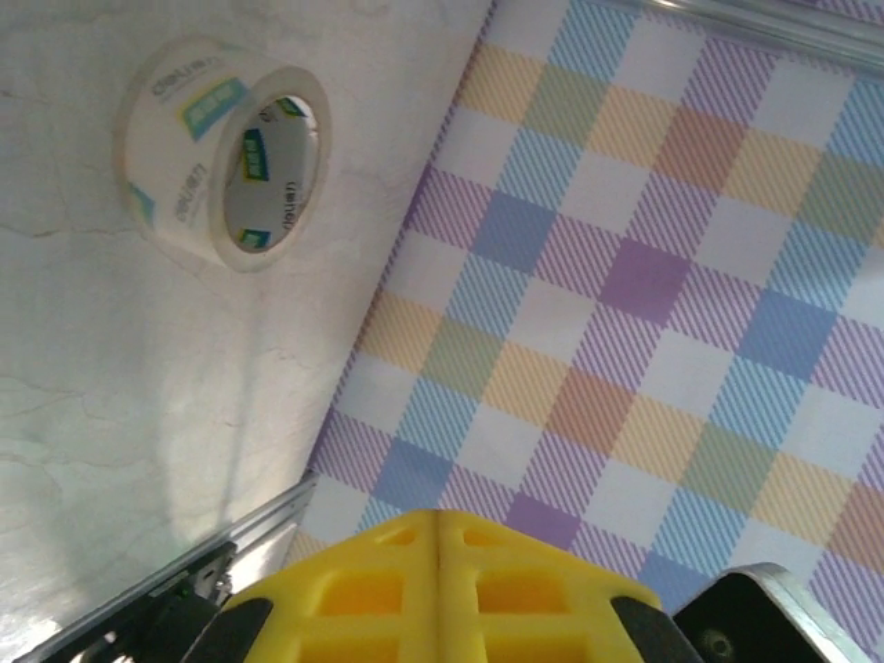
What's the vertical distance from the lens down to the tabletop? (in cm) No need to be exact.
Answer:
The camera is at 19 centimeters.
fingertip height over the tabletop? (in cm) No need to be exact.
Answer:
The drop is 19 centimeters.
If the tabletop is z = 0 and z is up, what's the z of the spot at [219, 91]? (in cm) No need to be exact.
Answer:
It's 4 centimeters up.
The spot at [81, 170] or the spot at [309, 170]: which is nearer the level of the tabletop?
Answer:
The spot at [81, 170] is lower.
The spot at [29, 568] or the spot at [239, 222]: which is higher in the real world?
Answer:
The spot at [239, 222] is higher.
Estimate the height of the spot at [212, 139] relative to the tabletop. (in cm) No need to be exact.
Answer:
Its height is 4 centimeters.
